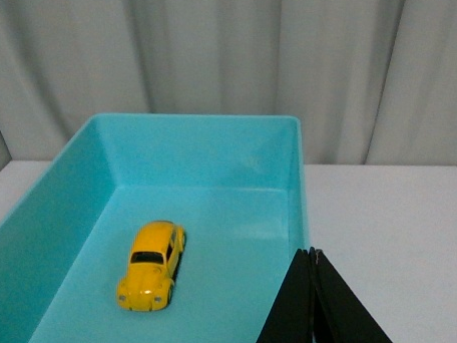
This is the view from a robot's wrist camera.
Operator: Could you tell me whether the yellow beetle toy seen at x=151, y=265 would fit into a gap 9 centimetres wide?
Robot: yes
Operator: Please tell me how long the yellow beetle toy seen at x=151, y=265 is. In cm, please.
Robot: around 8.8 centimetres
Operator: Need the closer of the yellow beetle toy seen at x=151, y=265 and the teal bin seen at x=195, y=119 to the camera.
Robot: The nearer one is the yellow beetle toy.
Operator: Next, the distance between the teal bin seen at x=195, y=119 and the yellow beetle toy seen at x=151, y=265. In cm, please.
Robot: About 17.4 centimetres.
